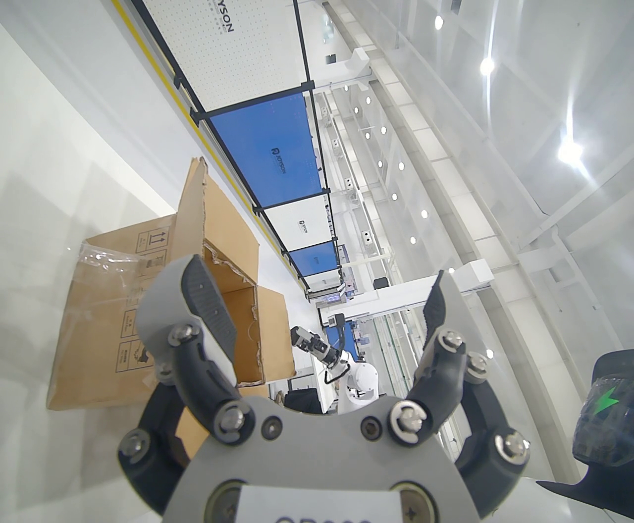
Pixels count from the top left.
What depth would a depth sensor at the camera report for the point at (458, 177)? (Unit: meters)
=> 5.21 m.
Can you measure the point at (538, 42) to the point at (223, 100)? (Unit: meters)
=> 4.56 m.
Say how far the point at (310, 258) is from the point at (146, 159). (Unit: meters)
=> 3.61 m.
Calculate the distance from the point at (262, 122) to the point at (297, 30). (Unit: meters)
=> 0.81 m.
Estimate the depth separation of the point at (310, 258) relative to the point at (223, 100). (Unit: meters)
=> 2.79 m.
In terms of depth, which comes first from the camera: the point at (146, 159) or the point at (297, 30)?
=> The point at (146, 159).
